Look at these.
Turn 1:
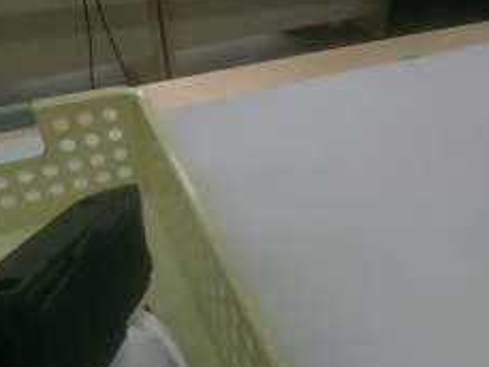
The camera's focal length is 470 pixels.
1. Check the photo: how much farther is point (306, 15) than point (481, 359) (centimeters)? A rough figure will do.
Around 152 cm
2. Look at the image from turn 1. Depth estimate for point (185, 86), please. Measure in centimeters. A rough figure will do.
Around 53 cm
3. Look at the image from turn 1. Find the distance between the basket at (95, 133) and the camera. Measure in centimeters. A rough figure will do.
Around 32 cm
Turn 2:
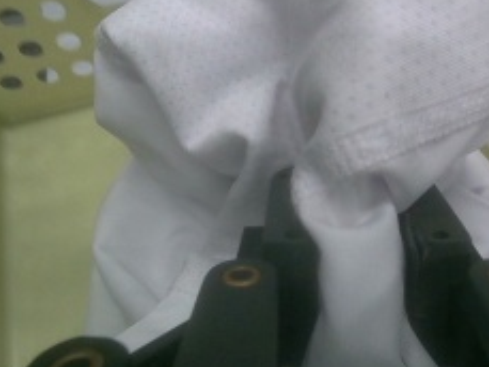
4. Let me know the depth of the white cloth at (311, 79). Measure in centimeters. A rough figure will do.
Around 9 cm
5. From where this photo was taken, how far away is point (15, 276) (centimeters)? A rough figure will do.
Around 19 cm
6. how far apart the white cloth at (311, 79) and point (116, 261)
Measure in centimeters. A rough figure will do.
Around 9 cm
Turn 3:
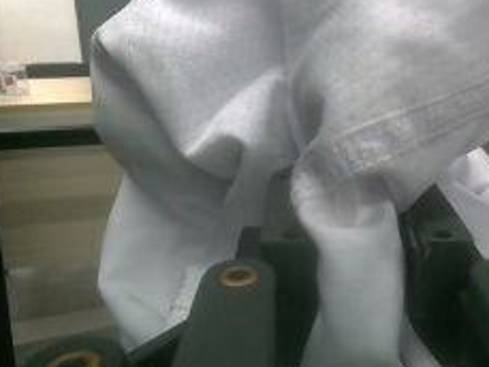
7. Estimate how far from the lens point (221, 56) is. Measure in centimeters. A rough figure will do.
Around 10 cm
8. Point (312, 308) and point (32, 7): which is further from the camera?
Point (32, 7)
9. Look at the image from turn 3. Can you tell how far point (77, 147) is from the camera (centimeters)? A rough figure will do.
Around 138 cm
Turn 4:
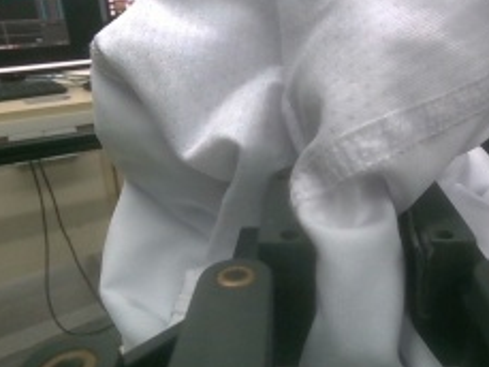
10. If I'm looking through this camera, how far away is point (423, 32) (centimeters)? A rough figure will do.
Around 8 cm
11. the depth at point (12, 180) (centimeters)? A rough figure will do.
Around 136 cm
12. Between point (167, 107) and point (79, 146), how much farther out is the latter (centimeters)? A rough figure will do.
Around 91 cm
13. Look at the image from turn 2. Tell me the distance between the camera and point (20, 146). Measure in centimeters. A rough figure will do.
Around 22 cm
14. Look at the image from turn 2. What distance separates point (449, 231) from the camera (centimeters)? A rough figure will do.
Around 8 cm
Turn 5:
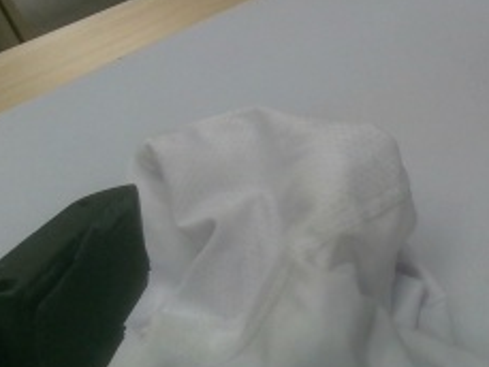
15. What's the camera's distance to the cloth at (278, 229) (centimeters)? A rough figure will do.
Around 13 cm
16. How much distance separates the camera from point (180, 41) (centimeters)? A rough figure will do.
Around 31 cm
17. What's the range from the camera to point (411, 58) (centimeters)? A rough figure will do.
Around 28 cm
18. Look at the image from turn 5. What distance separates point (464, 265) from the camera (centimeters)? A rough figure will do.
Around 19 cm
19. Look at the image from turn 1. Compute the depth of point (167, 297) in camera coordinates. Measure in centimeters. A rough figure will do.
Around 28 cm
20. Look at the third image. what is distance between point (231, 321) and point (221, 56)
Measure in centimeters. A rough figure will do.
Around 6 cm
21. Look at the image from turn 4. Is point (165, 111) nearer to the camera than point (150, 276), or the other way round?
Point (165, 111)
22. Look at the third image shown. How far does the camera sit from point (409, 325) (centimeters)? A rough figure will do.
Around 8 cm
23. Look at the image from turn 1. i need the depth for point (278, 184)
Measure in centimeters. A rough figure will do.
Around 36 cm
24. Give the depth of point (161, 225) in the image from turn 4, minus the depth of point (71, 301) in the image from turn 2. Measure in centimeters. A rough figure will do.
-3 cm
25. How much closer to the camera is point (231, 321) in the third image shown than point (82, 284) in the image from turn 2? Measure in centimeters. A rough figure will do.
13 cm
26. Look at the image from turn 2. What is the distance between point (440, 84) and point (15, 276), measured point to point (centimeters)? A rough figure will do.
Around 18 cm
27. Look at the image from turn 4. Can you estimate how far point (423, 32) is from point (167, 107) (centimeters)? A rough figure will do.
Around 6 cm
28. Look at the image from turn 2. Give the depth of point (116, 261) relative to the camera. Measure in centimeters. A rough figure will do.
Around 15 cm
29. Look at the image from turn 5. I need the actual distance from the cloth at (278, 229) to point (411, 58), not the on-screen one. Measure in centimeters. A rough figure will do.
Around 19 cm
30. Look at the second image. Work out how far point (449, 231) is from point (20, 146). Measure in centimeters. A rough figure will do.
Around 20 cm
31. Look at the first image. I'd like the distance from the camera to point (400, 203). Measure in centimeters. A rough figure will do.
Around 34 cm
